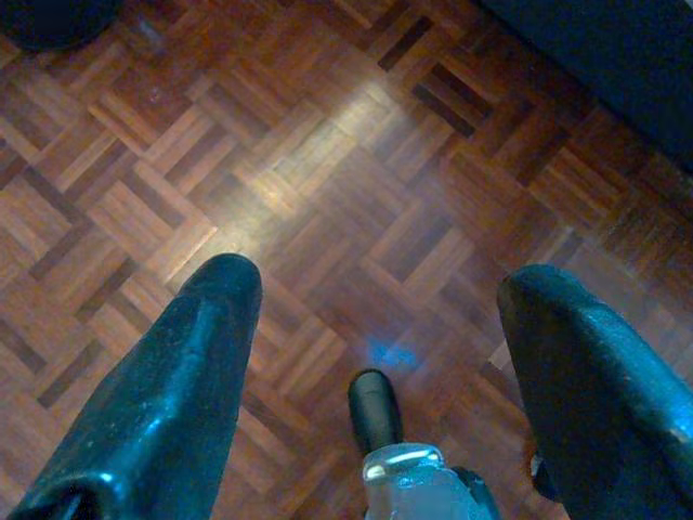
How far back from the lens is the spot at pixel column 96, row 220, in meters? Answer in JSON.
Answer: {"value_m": 0.712}
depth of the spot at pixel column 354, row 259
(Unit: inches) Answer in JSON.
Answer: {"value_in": 27.8}
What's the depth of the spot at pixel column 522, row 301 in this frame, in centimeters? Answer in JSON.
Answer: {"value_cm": 9.0}
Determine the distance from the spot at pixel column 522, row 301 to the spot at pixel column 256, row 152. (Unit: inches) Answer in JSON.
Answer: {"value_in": 27.3}
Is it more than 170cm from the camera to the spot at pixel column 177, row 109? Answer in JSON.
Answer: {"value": false}
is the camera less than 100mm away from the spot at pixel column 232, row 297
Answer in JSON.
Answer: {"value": true}
